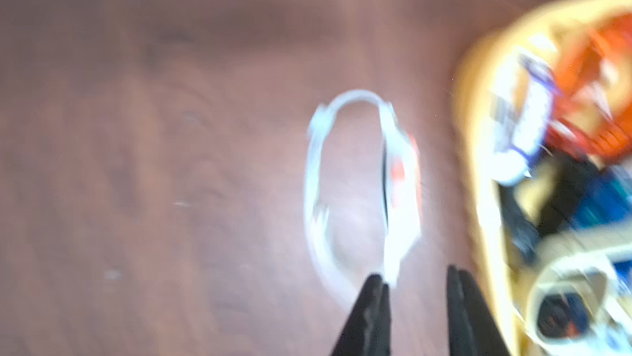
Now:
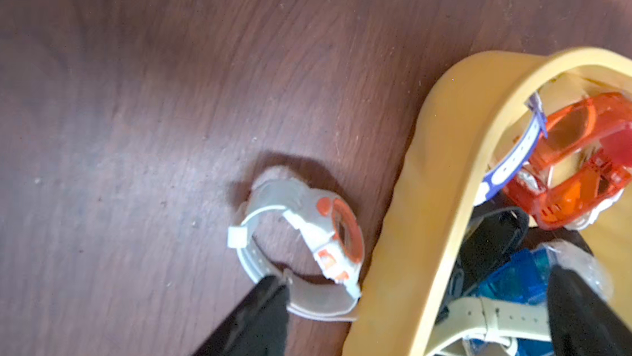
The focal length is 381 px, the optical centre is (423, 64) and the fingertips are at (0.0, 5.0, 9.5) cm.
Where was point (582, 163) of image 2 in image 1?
out of view
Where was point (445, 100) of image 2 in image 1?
[456, 98]
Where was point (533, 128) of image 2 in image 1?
[532, 88]
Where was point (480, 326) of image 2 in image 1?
[566, 257]
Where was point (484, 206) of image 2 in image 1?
[533, 161]
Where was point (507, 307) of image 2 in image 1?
[589, 234]
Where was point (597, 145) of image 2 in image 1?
out of view
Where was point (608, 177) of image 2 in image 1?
out of view
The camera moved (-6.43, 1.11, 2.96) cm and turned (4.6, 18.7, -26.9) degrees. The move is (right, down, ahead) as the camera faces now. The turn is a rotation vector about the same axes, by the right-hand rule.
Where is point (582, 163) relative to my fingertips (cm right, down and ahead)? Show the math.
Match in image 1: out of view, so can't triangulate
Depth by eye ≈ 22.1 cm
Right of the camera ≈ 9.3 cm
Down from the camera ≈ 5.4 cm
From the fingertips = (right, down, depth) - fingertips = (9.3, 5.4, 22.1) - (0.0, 5.0, 9.5) = (9.3, 0.4, 12.6) cm
Between the fingers? no
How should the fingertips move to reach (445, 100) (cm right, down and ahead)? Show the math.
Match in image 1: (456, 98)
Lens distortion: small
Corrected for the turn = (456, 98) rotated by (-4.6, -18.7, 26.9) degrees = (307, 112)
Parallax in x = 307 - 445 = -138 px
Pixels from centre = 307 - 423 = -116 px
Depth = (focal length × move right - pixels from centre × move ahead) / parallax = (381 × (-6.43) - (-116) × 2.96) / (-138) = (-2449.83 - (-343.36)) / (-138) = -2106.47 / (-138) = 15.3 cm
Right of the camera = (x - centre x) × depth / focal length = (445 - 423) × 15.3 / 381 = 0.9 cm
Down from the camera = (y - centre y) × depth / focal length = (100 - 64) × 15.3 / 381 = 1.4 cm
From the fingertips = (right, down, depth) - fingertips = (0.9, 1.4, 15.3) - (0.0, 5.0, 9.5) = (0.9, -3.6, 5.8) cm
Between the fingers? no
